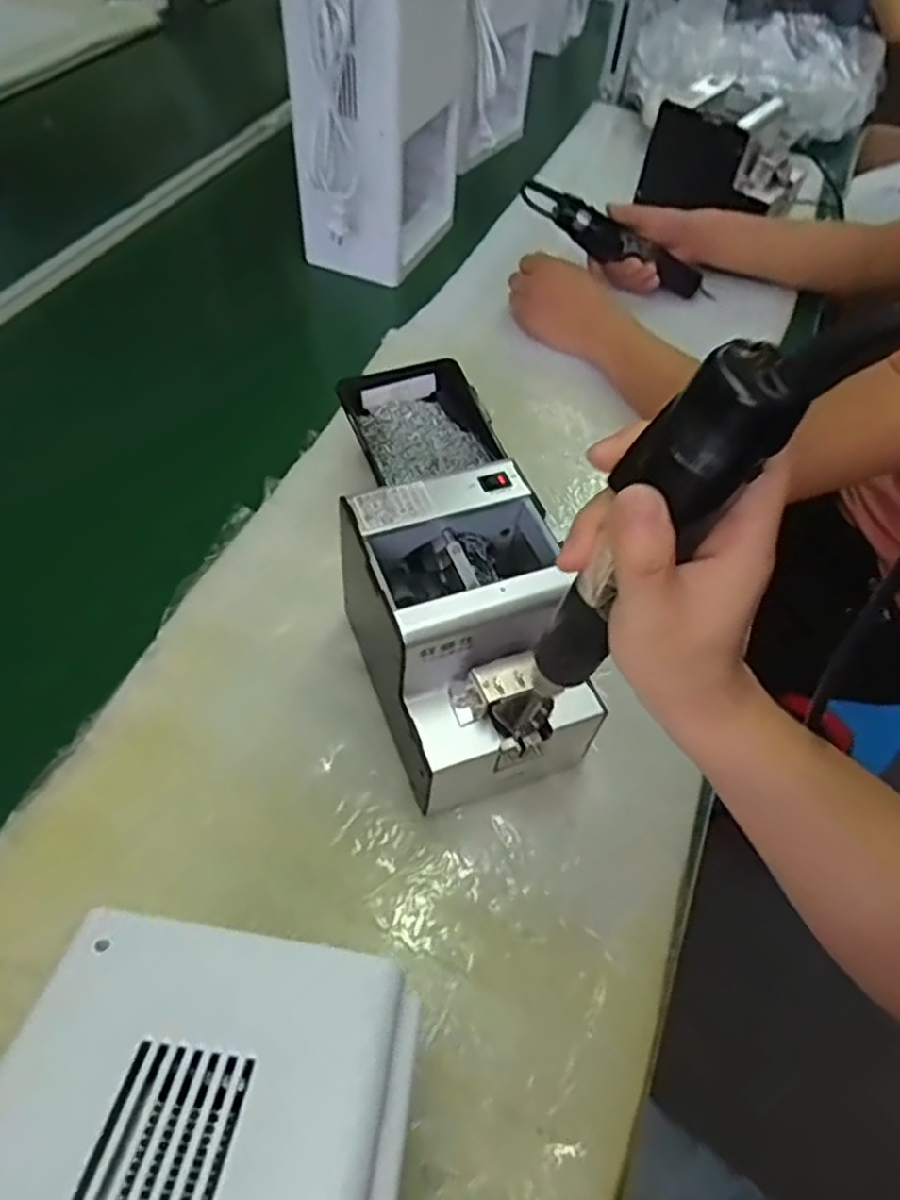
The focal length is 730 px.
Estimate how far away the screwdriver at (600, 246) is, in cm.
88.0
